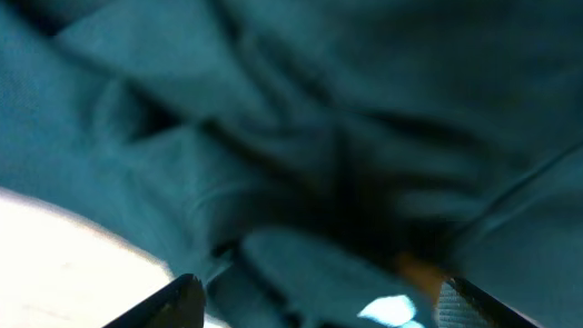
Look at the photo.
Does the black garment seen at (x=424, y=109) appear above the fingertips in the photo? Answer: Yes.
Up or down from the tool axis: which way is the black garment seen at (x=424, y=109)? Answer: Move the gripper up.
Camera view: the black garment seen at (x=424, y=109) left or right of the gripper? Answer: Right.
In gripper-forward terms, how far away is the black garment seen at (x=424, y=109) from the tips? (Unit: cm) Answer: Estimated 5.6 centimetres.
